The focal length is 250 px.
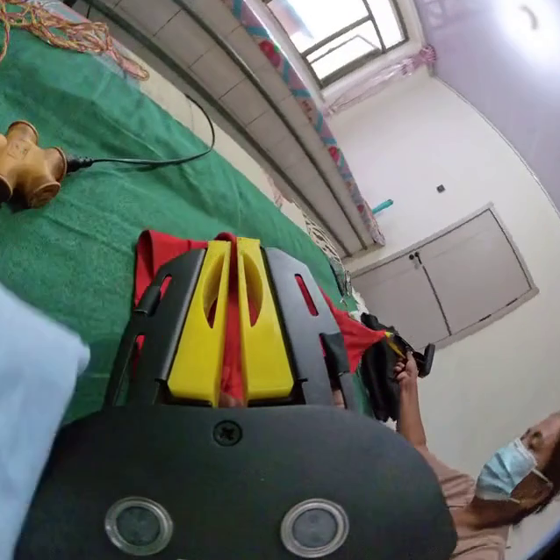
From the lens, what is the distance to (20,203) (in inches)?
5.27

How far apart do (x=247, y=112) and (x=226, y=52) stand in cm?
35.2

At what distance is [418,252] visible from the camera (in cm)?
266.9

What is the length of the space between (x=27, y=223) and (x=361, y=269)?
3054mm

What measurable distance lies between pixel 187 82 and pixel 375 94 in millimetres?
3619

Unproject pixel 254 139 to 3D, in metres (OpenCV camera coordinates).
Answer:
(-0.127, -0.799, 1.261)

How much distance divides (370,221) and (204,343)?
102.60 inches

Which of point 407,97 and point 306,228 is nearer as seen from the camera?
point 306,228

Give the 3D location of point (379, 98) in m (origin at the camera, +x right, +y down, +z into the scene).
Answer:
(1.752, -2.798, 3.188)

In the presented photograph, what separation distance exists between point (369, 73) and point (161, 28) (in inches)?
135.10

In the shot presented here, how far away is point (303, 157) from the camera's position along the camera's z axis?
1.472m

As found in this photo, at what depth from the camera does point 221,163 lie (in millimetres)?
512

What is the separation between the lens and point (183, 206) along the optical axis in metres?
0.367

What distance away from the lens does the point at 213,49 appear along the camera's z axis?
2.433 feet

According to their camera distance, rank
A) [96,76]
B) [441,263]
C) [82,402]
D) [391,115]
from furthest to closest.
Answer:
[391,115]
[441,263]
[96,76]
[82,402]

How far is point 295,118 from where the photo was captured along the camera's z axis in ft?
3.883

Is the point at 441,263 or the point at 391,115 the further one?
the point at 391,115

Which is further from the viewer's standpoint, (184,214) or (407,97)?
(407,97)

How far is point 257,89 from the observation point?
979mm

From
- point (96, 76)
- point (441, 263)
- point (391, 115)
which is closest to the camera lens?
point (96, 76)

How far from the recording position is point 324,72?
2.909 meters

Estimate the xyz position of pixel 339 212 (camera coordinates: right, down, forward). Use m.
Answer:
(0.540, -0.580, 2.140)

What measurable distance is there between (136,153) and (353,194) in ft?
6.302
